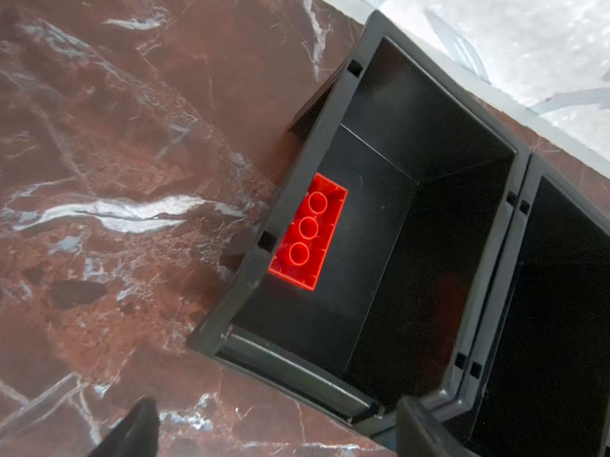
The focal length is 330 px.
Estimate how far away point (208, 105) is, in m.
0.215
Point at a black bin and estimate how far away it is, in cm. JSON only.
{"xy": [367, 340], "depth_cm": 22.3}
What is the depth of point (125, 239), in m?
0.192
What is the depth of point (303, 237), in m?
0.201
